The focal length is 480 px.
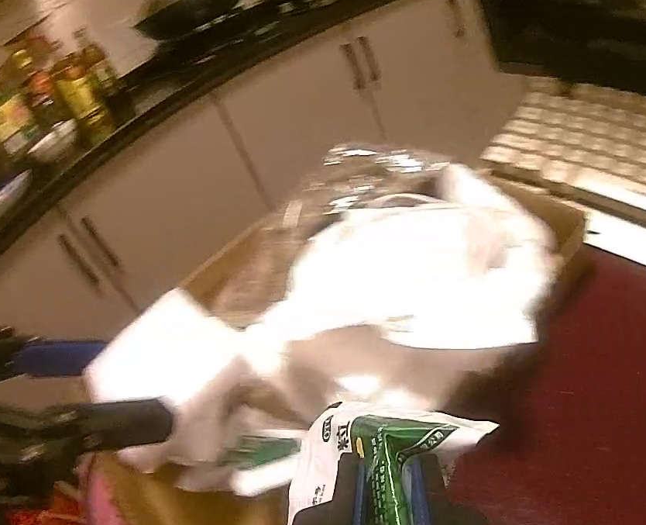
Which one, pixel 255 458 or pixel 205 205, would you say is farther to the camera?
pixel 205 205

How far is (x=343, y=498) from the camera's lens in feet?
0.307

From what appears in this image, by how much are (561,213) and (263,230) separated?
0.211 m

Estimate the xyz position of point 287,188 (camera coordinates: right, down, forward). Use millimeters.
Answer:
(-87, -180, 1152)

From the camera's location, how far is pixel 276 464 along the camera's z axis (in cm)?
20.2

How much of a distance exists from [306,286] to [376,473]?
130 millimetres

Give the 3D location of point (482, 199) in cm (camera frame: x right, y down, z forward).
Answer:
(10.1, -4.3, 29.5)

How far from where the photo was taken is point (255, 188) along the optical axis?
109.4 cm

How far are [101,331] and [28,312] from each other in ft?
0.578

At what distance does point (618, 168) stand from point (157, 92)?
0.986 metres

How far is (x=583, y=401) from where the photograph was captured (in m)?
0.208

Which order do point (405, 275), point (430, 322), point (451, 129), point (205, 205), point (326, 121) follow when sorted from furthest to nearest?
point (451, 129)
point (326, 121)
point (205, 205)
point (405, 275)
point (430, 322)

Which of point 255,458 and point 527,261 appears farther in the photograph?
point 527,261

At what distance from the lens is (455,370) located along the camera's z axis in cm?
19.9

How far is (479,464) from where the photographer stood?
206mm

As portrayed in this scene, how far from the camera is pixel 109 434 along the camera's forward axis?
0.510ft

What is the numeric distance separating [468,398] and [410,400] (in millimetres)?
54

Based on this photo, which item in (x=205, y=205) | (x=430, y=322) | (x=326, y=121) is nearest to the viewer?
(x=430, y=322)

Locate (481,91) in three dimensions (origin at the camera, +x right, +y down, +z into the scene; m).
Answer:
(0.513, -0.597, 1.482)

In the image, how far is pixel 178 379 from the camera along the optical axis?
0.646 feet

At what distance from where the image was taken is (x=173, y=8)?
1037 millimetres

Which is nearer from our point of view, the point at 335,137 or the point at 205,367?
the point at 205,367

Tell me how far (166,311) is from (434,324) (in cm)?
13.5
